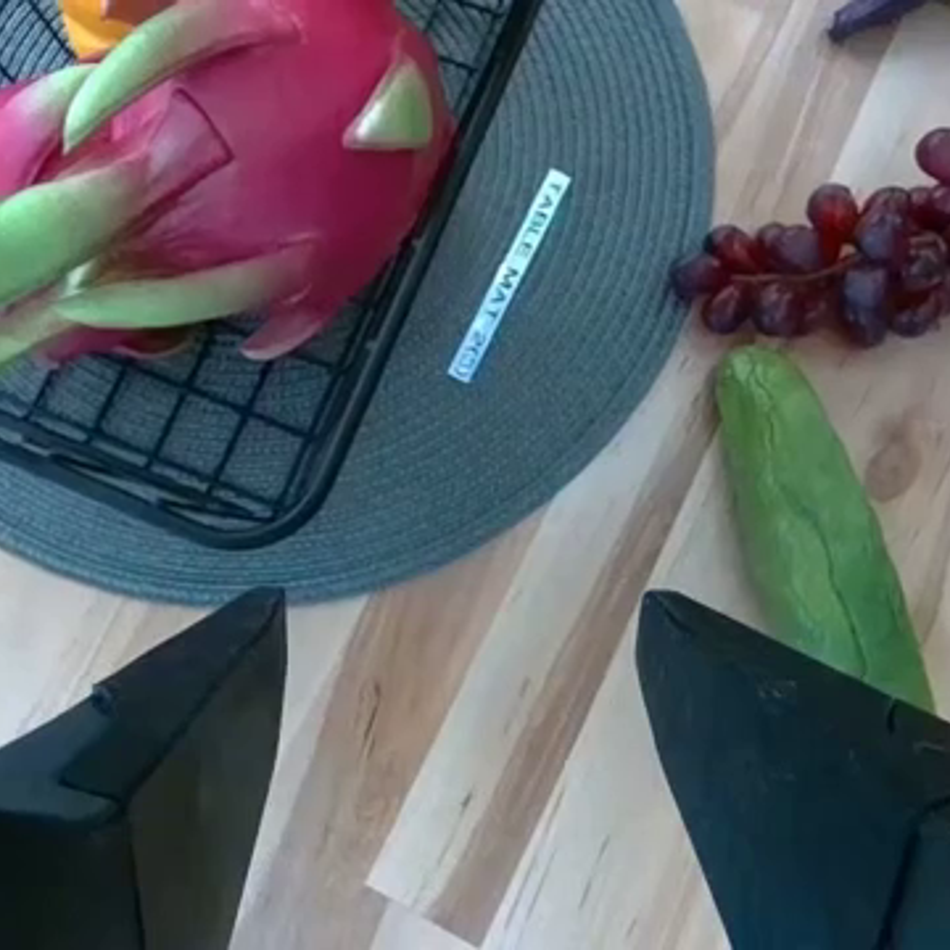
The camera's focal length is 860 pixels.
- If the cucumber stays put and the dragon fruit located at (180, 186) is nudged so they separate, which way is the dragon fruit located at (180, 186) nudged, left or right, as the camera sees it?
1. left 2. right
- 1.
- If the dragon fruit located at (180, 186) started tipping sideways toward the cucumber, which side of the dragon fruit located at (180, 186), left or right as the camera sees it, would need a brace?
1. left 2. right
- 2.
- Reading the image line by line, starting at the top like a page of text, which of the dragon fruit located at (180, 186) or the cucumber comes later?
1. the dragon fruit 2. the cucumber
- 2.
